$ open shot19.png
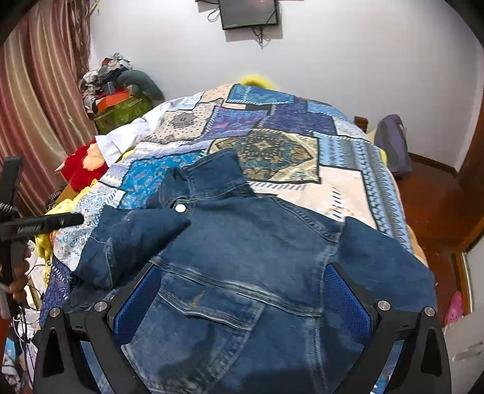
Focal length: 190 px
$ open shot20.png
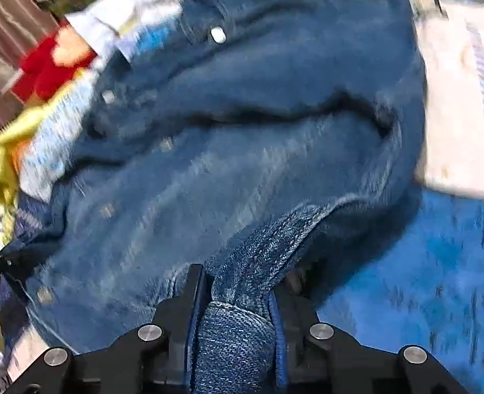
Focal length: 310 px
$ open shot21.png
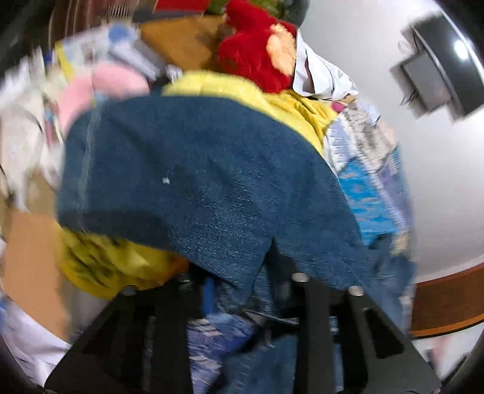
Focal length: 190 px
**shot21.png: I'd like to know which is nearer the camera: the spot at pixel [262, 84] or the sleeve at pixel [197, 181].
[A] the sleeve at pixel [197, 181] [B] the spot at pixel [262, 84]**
A

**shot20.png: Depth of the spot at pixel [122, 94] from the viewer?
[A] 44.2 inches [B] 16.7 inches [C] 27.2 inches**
B

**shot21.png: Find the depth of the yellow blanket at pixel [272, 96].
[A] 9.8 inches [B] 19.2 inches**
A

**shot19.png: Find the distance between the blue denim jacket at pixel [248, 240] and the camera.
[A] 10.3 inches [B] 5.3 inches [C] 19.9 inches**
A

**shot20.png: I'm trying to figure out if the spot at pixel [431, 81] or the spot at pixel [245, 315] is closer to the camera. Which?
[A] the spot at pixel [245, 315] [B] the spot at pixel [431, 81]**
A

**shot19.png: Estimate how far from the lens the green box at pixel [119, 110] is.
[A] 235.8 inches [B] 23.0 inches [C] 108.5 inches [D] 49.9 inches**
D

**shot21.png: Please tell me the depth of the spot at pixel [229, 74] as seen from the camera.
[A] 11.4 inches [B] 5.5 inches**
A

